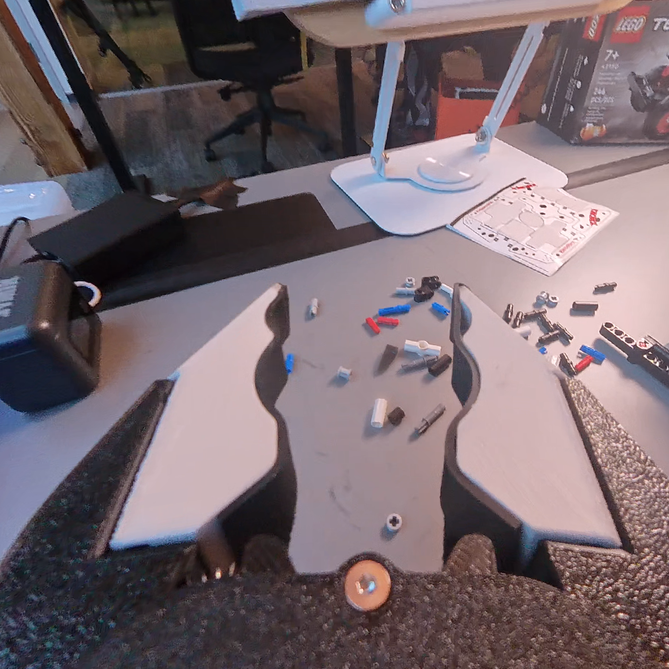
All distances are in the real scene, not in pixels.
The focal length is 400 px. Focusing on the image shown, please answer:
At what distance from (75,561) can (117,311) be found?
29.9cm

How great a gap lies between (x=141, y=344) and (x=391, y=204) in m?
0.258

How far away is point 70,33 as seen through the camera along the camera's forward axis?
9.835ft

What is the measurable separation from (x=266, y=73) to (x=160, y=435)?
2.241 meters

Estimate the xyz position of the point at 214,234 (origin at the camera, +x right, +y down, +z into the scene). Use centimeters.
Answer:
(-11.0, -9.5, 39.4)

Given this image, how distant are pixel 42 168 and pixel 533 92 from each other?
2.496m

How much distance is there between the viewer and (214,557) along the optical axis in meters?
0.065

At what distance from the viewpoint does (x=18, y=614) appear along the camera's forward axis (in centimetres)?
5.8

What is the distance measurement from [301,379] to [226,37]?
2.261 m

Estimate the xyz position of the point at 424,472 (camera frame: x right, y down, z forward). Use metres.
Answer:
(0.050, 0.074, 0.210)

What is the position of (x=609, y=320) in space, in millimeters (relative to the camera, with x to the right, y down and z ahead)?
(200, -10, 267)

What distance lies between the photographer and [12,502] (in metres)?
0.228

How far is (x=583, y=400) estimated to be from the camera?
8.2 centimetres

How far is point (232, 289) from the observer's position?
33.5cm

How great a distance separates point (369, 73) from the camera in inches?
114.24

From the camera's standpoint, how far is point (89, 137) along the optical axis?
2573 millimetres

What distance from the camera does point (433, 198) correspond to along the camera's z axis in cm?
39.9

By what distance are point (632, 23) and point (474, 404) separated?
523mm
